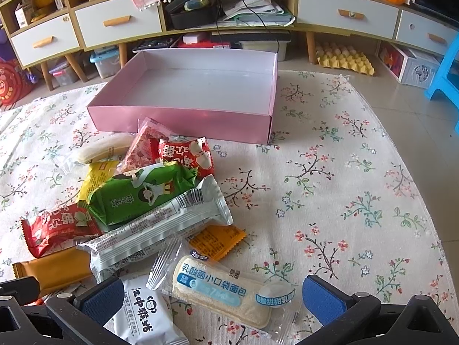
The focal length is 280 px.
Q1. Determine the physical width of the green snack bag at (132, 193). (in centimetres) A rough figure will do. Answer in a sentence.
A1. The green snack bag at (132, 193) has a width of 4 cm.

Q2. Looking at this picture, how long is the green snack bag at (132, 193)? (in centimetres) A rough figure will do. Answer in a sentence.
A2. The true length of the green snack bag at (132, 193), not its pixel size, is 10 cm.

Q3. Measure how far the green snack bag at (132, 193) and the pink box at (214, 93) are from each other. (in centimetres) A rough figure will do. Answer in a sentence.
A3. As the crow flies, the green snack bag at (132, 193) to the pink box at (214, 93) is 25 cm.

